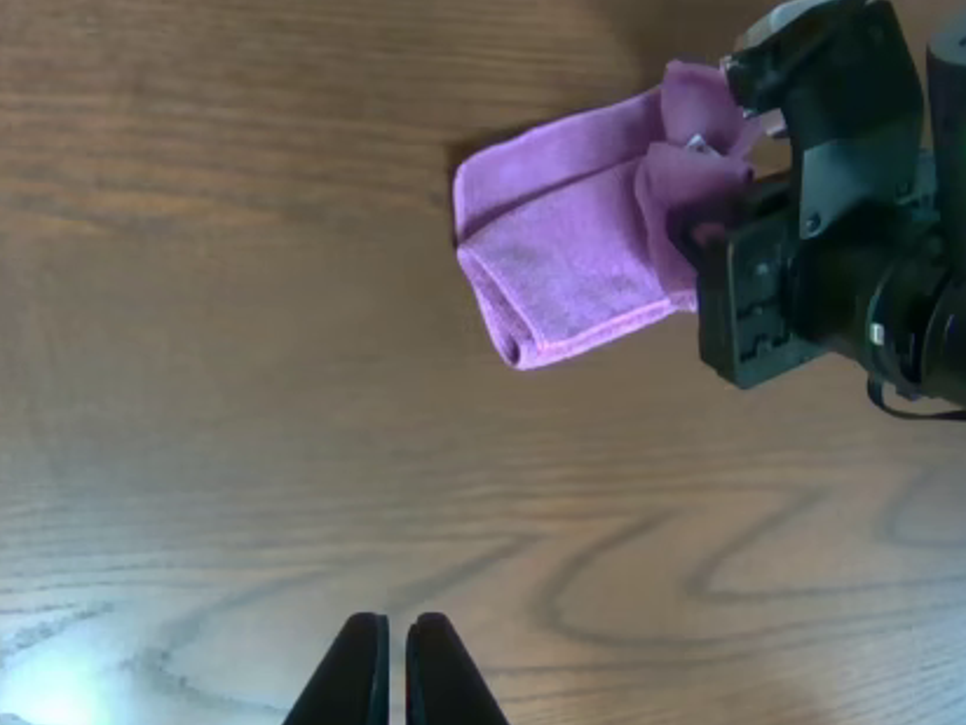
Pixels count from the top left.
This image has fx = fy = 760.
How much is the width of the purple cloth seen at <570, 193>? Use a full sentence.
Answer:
Edge to edge, the purple cloth seen at <570, 193> spans 14.4 cm.
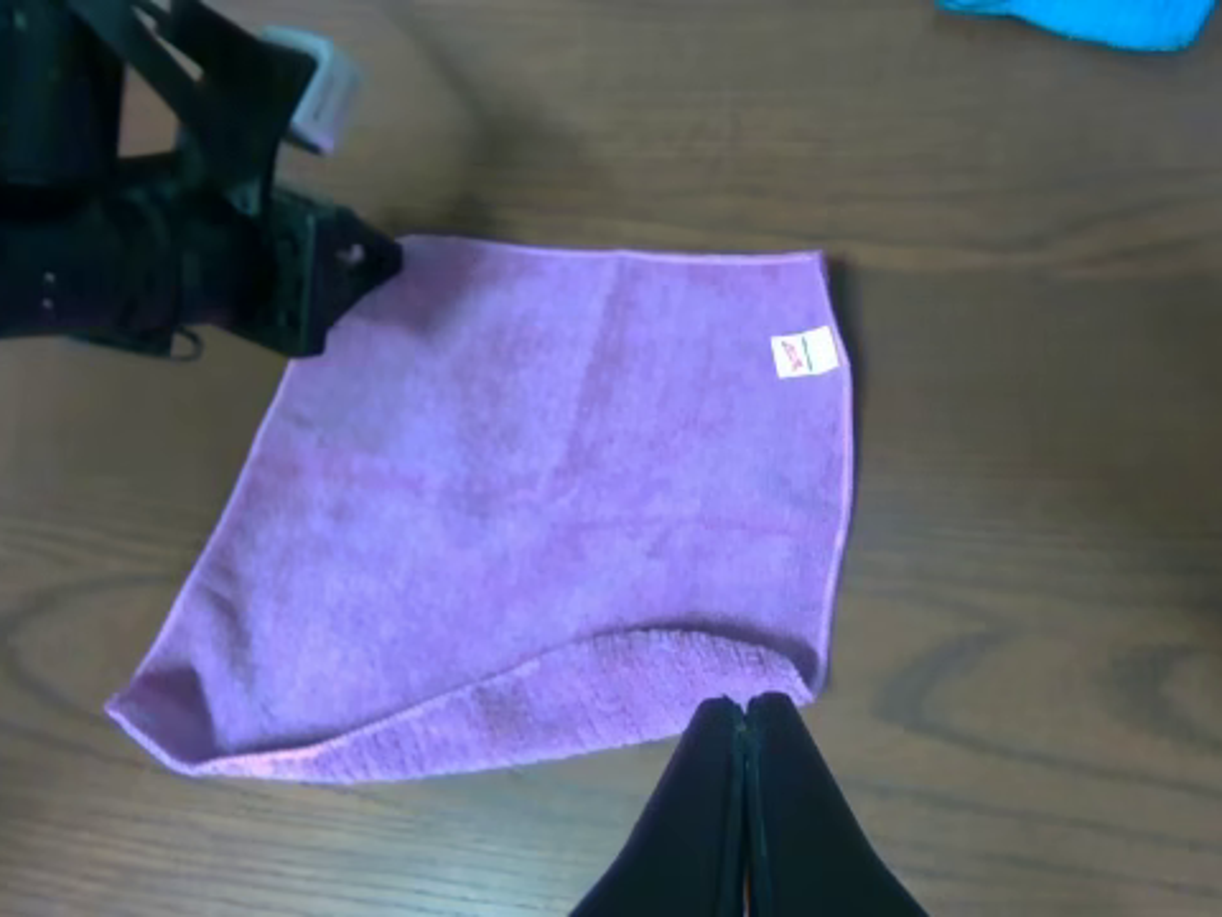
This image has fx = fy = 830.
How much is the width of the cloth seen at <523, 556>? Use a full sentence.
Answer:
Edge to edge, the cloth seen at <523, 556> spans 31.3 cm.
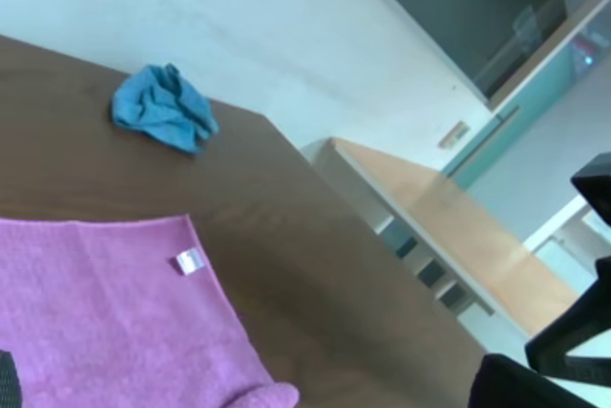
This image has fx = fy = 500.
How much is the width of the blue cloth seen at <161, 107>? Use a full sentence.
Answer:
Edge to edge, the blue cloth seen at <161, 107> spans 14.3 cm.
